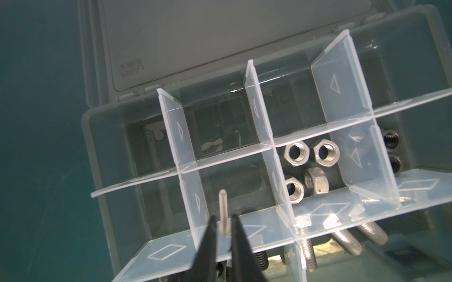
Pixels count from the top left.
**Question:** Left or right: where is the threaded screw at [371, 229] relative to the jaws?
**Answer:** Right

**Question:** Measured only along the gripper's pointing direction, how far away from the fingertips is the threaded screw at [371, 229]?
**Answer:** Approx. 0.030 m

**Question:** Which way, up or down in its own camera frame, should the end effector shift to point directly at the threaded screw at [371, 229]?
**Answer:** Down

